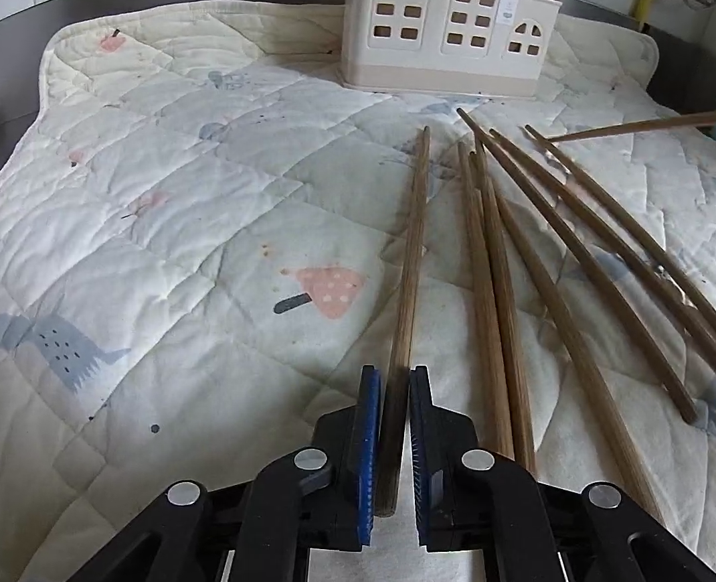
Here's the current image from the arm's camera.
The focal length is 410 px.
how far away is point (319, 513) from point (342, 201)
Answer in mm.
about 157 millimeters
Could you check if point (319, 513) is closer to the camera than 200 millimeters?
yes
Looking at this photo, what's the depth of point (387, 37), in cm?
about 28.6 centimeters
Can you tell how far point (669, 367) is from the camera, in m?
about 0.136 meters
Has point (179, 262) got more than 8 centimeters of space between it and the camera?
yes
